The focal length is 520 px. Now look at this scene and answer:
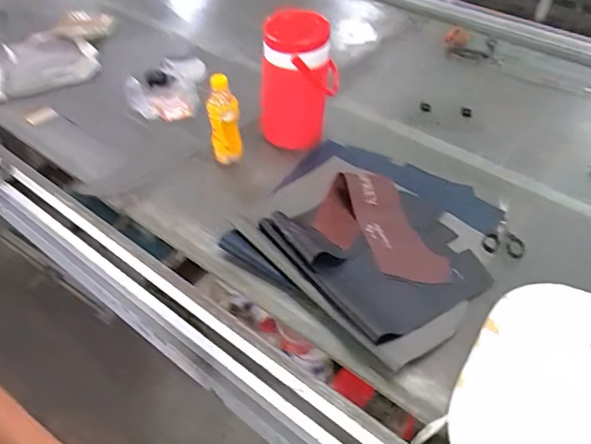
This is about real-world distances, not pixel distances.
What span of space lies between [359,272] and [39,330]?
1.150 m

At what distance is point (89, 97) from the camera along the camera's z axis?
116.9cm

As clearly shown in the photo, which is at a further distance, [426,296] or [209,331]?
[426,296]

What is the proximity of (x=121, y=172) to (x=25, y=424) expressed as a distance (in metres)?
0.659

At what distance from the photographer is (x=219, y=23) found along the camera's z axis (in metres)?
1.571

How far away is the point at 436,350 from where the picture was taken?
76.8 cm

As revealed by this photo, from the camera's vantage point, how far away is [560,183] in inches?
40.72

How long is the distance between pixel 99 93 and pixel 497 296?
93.8cm

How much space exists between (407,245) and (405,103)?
0.532 m

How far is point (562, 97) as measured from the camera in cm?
128.4

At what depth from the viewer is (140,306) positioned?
78.4cm

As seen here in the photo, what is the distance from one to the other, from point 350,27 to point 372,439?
124.8 centimetres

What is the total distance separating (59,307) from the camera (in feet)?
5.257

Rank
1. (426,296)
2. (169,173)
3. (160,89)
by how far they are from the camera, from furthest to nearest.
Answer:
(160,89)
(169,173)
(426,296)

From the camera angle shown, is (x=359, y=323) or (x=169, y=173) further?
(x=169, y=173)

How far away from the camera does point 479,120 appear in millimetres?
1239

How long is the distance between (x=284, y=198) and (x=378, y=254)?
20.5 cm

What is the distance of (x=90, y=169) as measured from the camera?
102.4 cm

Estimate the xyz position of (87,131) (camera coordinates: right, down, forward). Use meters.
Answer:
(-0.440, -0.190, 1.089)

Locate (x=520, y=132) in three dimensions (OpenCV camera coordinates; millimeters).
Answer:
(516, -205, 1192)

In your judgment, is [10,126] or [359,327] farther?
[10,126]

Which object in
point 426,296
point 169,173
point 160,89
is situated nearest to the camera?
point 426,296

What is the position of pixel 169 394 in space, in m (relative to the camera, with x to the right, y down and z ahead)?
(-0.364, 0.499, 1.489)
